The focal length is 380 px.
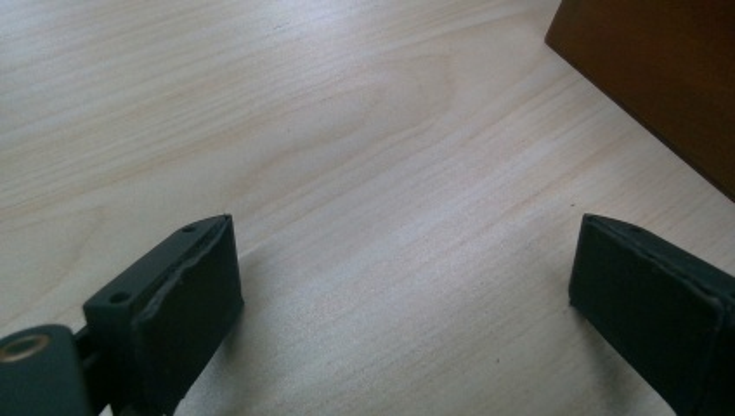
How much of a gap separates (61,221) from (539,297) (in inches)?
5.57

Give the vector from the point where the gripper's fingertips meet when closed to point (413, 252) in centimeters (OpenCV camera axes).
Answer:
(0.3, 0.5, -0.6)

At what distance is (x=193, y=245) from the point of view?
2.84 inches

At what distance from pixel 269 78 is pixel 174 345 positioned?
0.343ft

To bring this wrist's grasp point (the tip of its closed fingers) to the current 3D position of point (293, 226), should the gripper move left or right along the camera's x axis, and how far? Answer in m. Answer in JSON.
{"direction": "left", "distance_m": 0.031}

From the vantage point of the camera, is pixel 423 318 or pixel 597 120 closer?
pixel 423 318

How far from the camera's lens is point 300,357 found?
9.5 centimetres

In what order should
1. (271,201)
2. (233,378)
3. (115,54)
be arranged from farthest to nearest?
1. (115,54)
2. (271,201)
3. (233,378)

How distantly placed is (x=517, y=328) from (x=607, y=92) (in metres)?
0.094

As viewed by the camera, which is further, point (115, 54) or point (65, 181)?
point (115, 54)

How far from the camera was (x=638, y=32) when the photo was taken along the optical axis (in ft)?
0.380

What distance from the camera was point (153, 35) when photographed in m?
0.151

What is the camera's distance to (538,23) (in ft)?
0.502

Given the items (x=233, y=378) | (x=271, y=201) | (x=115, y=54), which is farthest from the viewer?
(x=115, y=54)

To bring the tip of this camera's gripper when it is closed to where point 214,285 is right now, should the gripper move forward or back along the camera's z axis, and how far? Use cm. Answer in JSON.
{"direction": "back", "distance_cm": 3.9}

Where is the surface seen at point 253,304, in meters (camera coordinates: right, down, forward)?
(-0.031, 0.026, 0.101)

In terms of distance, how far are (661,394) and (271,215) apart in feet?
0.325

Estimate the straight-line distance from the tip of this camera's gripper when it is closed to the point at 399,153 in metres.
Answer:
0.027

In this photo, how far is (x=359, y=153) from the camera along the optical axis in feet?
0.406

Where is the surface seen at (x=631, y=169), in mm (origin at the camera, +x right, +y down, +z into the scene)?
(85, -13, 120)

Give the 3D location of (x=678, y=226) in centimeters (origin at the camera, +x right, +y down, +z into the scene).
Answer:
(9.3, 0.5, 11.1)

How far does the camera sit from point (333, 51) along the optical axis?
5.75 inches

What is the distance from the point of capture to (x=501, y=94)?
13.5 centimetres

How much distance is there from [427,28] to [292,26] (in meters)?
0.055

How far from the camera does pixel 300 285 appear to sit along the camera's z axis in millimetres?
104

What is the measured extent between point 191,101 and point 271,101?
0.095ft
